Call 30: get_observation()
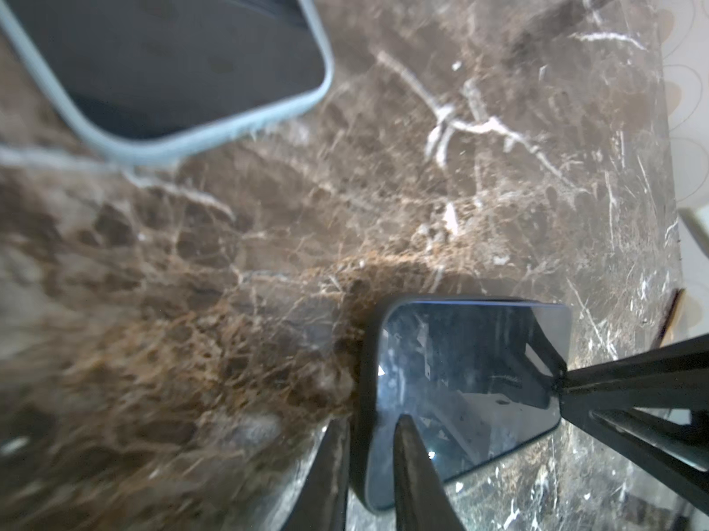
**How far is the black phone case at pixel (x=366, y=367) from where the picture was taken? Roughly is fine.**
approx. 11 cm

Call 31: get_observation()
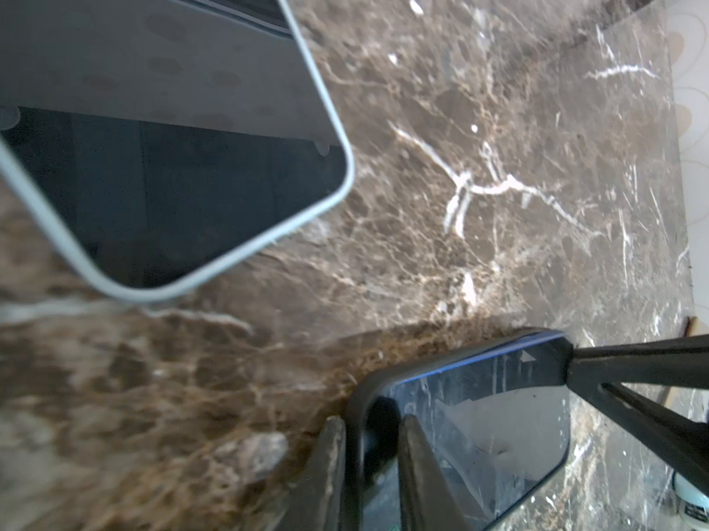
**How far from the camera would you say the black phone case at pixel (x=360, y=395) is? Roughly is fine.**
approx. 10 cm

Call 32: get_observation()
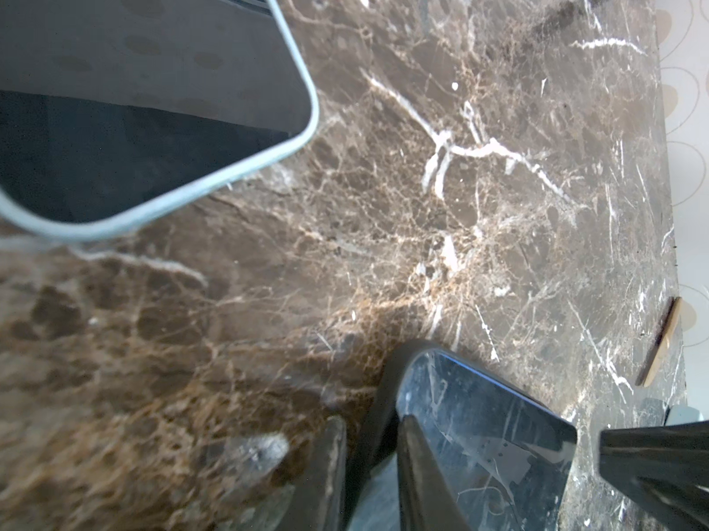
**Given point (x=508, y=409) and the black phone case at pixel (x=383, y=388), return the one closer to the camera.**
the black phone case at pixel (x=383, y=388)

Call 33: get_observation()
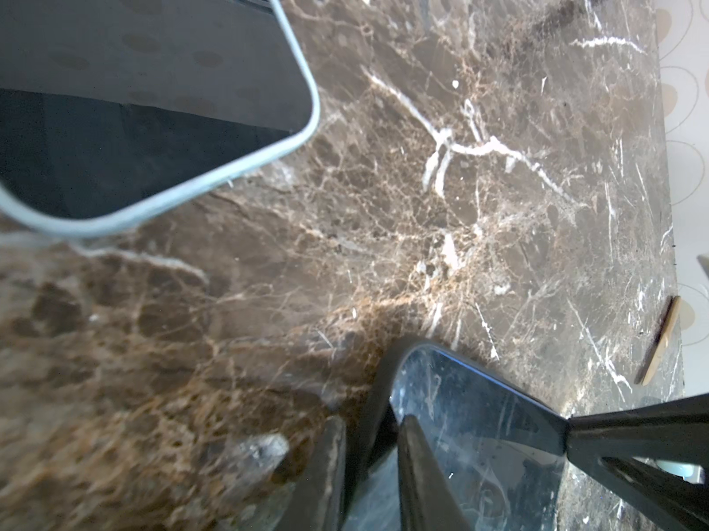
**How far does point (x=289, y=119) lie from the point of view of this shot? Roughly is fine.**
approx. 8 cm

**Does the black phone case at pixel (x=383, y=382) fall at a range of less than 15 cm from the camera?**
yes

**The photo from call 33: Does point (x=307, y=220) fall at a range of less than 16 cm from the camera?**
yes

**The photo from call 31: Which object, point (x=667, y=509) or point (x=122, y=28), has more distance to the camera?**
point (x=667, y=509)

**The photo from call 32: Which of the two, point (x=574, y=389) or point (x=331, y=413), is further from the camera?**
point (x=574, y=389)

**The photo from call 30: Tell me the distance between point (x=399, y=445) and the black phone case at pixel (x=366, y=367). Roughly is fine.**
approx. 3 cm

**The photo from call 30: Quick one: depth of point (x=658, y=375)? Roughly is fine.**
approx. 14 cm

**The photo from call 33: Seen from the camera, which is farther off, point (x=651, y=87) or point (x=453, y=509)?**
point (x=651, y=87)

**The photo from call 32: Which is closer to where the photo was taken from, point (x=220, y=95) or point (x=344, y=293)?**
point (x=220, y=95)

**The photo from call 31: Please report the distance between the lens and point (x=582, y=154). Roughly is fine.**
approx. 22 cm

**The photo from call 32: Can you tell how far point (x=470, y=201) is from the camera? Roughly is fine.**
approx. 15 cm

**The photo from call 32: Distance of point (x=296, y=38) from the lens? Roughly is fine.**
approx. 10 cm

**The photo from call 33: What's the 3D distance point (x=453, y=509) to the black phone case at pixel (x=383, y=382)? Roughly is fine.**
approx. 4 cm

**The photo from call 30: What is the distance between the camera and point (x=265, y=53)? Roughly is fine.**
approx. 9 cm

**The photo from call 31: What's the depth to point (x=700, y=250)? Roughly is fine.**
approx. 45 cm

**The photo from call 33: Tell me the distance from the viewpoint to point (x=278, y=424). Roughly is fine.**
approx. 9 cm

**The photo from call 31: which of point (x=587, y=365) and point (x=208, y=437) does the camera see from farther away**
point (x=587, y=365)

